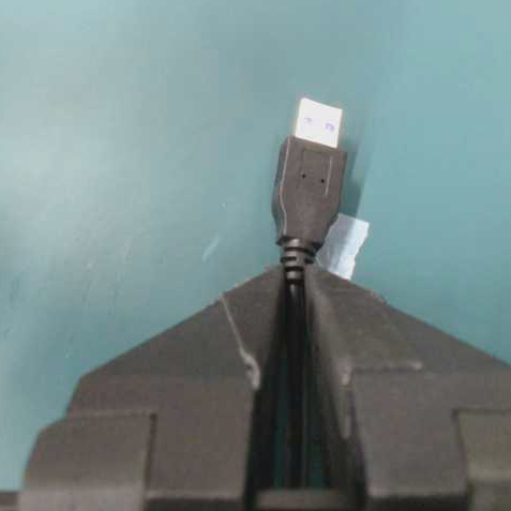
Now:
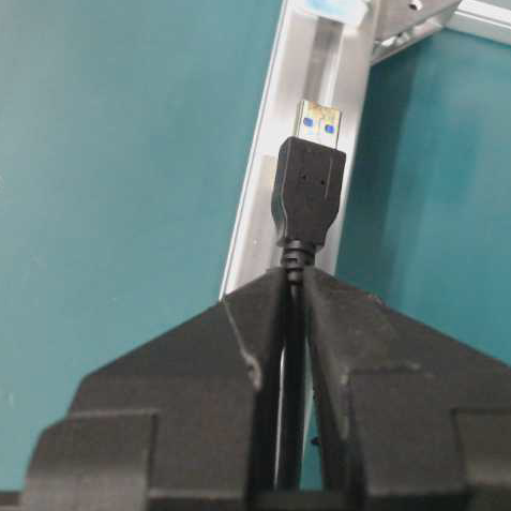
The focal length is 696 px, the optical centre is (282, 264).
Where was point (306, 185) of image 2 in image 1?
moved
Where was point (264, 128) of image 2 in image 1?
out of view
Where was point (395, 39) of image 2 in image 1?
out of view
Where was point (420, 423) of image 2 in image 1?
on the gripper
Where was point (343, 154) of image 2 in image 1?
moved
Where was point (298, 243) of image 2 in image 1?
moved
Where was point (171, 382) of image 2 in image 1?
on the gripper
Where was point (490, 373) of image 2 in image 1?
on the gripper
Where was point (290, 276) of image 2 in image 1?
moved
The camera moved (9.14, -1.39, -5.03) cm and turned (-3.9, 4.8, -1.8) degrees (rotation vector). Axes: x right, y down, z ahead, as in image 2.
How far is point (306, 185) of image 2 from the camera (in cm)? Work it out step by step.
Match in image 1: it moved, so can't triangulate
Depth ≈ 15.3 cm
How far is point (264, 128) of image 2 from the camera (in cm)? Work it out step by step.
Match in image 1: out of view, so can't triangulate
Depth ≈ 20.7 cm
